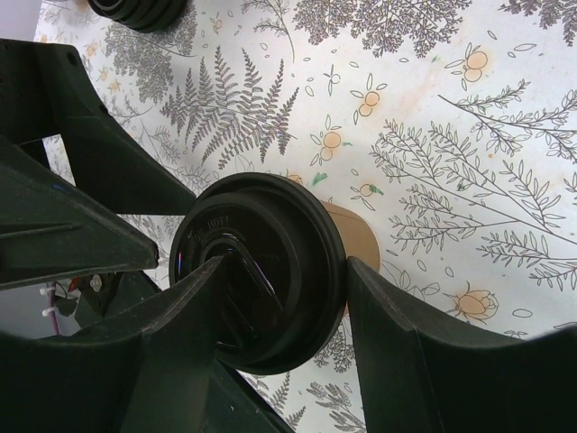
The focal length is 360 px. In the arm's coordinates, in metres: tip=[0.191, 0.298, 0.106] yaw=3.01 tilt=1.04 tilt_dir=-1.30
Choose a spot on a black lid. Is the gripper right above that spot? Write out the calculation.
Black lid: pixel (277, 238)
Going straight down, the gripper lands at: (285, 266)
Error right in the image ~ 0.006 m, after correcting for the viewing angle (in raw pixels, the point is left of the landing spot)
Error up in the image ~ 0.012 m
Image right, in the arm's axes = (cos(yaw), sin(yaw)) = (cos(3.01), sin(3.01)) = (-0.991, 0.131)
Image up, in the arm's axes = (-sin(yaw), cos(yaw)) = (-0.131, -0.991)
Move = error right * image right + error up * image up = 0.006 * (-0.991, 0.131) + 0.012 * (-0.131, -0.991) = (-0.008, -0.011) m
Goal = tip + move = (0.191, 0.298) + (-0.008, -0.011) = (0.183, 0.287) m
Length of the move = sqrt((-0.008)**2 + (-0.011)**2) = 0.014 m
Lined up (within 0.02 m)? 0.014 < 0.02, so yes
